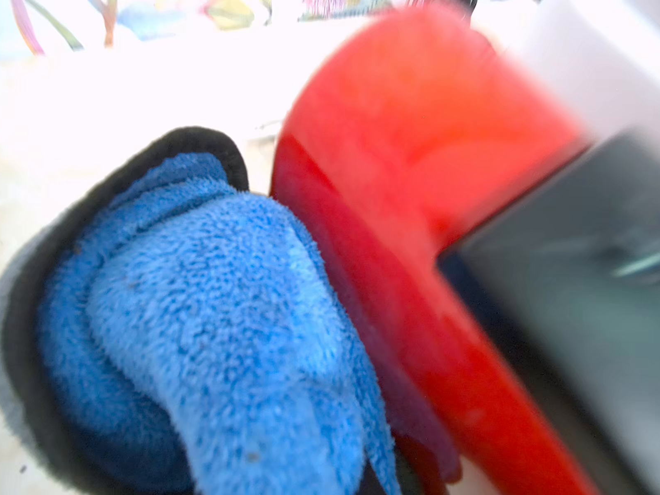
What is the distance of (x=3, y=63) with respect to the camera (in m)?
0.27

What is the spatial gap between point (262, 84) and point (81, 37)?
0.21 metres

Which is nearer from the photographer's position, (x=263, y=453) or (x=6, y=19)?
(x=263, y=453)

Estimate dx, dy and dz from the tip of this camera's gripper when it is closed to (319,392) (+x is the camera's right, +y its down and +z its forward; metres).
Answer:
(0.003, -0.024, -0.045)

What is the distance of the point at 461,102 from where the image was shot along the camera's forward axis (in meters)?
0.06

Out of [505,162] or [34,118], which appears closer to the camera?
[505,162]

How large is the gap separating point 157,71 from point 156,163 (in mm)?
327

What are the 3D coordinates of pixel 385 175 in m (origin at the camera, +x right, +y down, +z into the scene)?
(0.012, -0.015, 0.062)

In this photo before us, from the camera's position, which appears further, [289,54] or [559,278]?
[289,54]

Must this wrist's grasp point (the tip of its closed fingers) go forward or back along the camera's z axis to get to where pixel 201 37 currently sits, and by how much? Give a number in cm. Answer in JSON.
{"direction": "forward", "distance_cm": 23.3}

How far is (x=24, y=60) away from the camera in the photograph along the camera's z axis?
0.27m

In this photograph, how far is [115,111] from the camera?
26.8 cm

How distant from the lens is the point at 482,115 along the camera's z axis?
6.1 centimetres

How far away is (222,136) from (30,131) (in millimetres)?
314

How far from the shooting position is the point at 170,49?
12.27 inches

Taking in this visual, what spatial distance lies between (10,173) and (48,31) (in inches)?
6.85

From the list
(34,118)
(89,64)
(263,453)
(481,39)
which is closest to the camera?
(263,453)

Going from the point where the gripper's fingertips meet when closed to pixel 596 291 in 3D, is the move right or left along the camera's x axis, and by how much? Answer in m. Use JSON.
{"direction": "right", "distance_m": 0.051}

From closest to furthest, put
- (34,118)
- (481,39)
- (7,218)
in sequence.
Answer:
1. (481,39)
2. (7,218)
3. (34,118)

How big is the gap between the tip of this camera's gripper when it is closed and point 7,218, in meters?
0.29

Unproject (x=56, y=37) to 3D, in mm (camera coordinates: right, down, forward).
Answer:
(-308, -222, 289)

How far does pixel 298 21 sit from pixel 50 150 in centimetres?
34.8

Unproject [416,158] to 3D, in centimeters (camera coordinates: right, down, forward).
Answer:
(1.9, -1.8, 6.1)

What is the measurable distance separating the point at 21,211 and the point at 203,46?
0.25 meters

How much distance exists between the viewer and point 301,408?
48 millimetres

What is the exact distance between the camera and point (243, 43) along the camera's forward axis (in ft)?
1.11

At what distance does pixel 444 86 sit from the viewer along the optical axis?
6.1cm
